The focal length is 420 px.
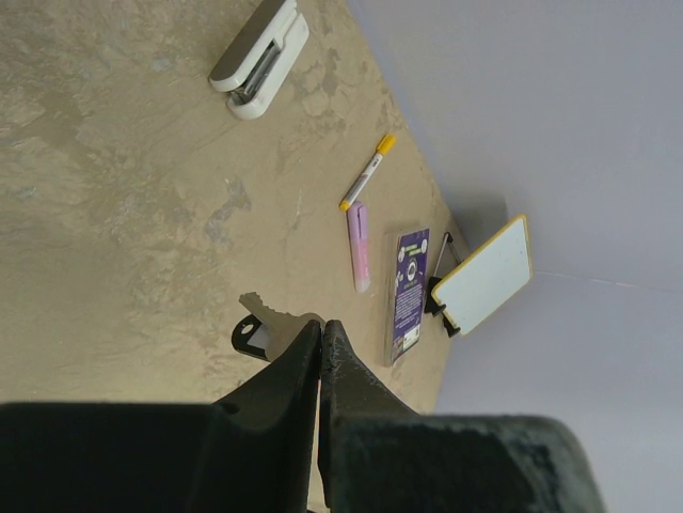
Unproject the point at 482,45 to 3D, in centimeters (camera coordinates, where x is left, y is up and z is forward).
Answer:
(-14.6, 23.0, 44.1)

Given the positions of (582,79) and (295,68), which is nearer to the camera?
(295,68)

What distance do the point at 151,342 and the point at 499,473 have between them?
312 mm

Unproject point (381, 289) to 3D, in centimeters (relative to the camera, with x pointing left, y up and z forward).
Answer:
(-5.0, -4.2, 60.4)

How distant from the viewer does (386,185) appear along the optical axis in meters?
0.572

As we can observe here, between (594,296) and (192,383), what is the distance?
0.896m

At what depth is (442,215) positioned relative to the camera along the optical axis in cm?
78.7

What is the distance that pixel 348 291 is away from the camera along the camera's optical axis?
0.529 metres

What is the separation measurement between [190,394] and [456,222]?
0.662 m

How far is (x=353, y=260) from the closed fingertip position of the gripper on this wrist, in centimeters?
37.3

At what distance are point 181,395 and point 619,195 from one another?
2.128 ft

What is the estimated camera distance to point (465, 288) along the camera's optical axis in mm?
777

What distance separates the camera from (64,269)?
9.52 inches

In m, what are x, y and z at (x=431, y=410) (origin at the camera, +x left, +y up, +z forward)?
(-0.190, -0.337, 0.927)

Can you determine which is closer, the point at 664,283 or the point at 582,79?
the point at 582,79

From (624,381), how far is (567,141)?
0.568m

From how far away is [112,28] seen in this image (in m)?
0.244

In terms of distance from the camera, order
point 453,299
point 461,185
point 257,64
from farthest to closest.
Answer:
point 453,299
point 461,185
point 257,64

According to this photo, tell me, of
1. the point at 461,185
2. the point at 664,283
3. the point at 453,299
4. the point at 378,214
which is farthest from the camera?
the point at 664,283

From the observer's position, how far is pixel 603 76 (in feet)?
1.416

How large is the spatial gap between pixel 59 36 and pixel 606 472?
3.343 feet

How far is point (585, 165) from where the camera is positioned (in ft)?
1.893

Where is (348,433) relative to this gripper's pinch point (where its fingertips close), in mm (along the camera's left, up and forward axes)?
(-8, 12, -117)

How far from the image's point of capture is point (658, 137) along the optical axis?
487 millimetres

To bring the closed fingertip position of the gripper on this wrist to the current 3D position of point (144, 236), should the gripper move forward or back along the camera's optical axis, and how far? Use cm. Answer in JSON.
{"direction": "forward", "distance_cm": 13.4}

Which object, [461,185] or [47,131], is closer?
[47,131]

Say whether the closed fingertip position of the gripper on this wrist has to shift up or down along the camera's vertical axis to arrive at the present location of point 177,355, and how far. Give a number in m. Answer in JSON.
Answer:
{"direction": "down", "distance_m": 0.049}
